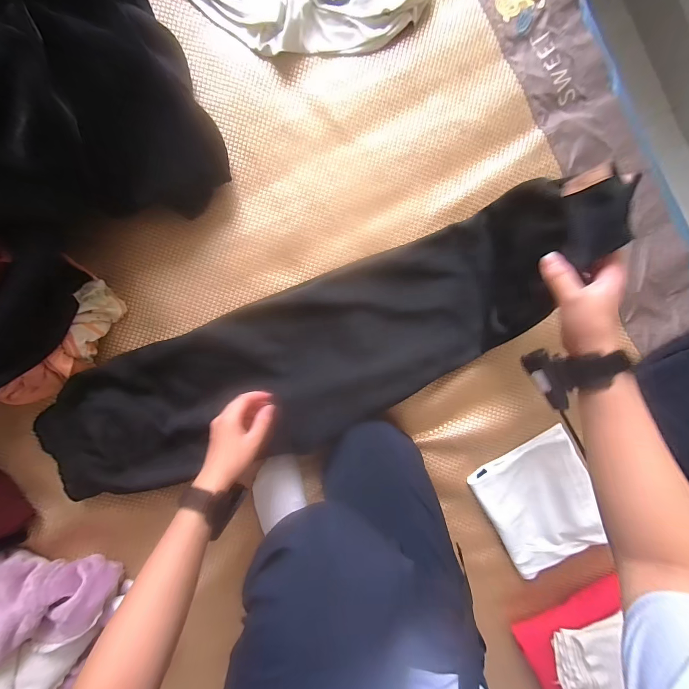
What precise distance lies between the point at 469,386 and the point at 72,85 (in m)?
0.634

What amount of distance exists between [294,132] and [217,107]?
0.114 metres

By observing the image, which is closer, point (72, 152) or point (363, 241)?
point (72, 152)

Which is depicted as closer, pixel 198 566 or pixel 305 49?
pixel 198 566

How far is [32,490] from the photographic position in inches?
19.12

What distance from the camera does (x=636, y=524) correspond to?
0.943 feet

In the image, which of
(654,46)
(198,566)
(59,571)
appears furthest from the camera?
(654,46)

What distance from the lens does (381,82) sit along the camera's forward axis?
1.578 ft

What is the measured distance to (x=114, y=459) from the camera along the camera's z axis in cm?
44.2

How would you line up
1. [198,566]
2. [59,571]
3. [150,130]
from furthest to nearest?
[59,571] → [150,130] → [198,566]

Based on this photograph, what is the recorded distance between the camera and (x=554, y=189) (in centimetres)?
32.2

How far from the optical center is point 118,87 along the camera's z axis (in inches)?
14.52

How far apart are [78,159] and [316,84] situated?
0.338 metres

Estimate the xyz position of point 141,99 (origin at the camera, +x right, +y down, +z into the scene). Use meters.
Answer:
(-0.250, -0.302, 0.389)

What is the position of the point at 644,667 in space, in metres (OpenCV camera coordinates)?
(0.205, 0.221, 0.215)

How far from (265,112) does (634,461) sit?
24.68 inches

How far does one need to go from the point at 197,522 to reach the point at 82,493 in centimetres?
23.3

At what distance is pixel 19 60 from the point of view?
0.974 feet

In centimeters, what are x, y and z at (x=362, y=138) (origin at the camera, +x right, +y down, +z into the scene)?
(2.7, -31.7, 48.4)

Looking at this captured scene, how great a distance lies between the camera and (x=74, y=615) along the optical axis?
0.445 m

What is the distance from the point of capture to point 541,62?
0.487m

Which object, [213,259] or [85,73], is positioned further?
[213,259]

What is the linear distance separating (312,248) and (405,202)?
0.542 feet
